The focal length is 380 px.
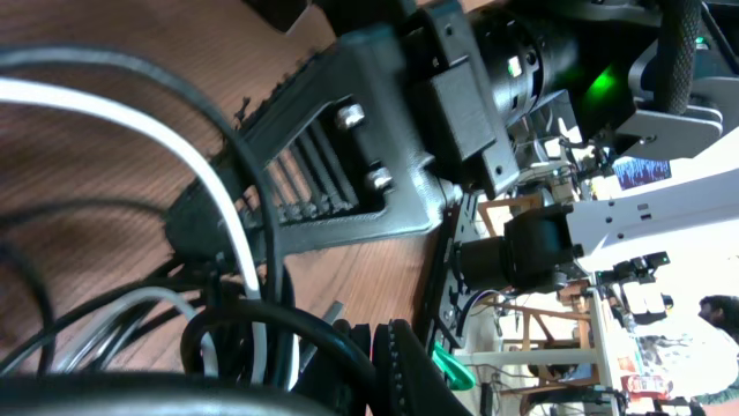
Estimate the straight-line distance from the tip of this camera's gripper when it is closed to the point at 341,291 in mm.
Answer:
238

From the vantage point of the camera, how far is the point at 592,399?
150.7 centimetres

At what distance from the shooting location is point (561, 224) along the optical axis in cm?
38.6

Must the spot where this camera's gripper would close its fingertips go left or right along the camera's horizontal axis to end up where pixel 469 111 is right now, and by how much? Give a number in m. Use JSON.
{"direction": "right", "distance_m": 0.030}

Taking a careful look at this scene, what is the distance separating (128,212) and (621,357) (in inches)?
78.46

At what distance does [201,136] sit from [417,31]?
194mm

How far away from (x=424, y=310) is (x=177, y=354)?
279mm

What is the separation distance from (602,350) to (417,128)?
1.77 metres

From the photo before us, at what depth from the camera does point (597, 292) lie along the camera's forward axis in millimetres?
1622

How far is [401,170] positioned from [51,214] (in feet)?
0.57

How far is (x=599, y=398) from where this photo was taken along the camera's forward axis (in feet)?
4.83

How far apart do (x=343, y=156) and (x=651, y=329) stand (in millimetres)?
2380

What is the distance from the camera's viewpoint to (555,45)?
154 millimetres

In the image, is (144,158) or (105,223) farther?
(144,158)

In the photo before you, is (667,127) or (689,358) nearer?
(667,127)

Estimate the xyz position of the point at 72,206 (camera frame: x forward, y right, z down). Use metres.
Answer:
(0.183, -0.148, -0.001)

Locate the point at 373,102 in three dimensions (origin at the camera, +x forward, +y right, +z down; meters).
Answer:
(0.107, 0.000, -0.030)

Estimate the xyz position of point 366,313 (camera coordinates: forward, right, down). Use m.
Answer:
(0.349, -0.005, 0.098)

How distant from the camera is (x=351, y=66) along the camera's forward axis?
0.10 metres

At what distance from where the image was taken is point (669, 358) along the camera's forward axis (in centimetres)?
182.1

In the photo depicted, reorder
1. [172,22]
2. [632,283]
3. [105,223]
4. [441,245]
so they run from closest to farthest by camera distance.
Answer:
[105,223]
[172,22]
[441,245]
[632,283]

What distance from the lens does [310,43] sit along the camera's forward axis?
1.276ft

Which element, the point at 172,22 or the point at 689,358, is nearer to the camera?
the point at 172,22

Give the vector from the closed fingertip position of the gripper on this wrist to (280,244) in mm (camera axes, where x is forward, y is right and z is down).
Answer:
(13, -26, -23)

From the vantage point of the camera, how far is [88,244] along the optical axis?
18.4 centimetres

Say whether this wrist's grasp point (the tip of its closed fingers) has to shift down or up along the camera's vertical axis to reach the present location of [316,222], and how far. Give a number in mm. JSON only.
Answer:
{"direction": "up", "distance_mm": 30}

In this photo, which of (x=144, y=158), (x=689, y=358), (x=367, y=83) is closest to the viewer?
(x=367, y=83)
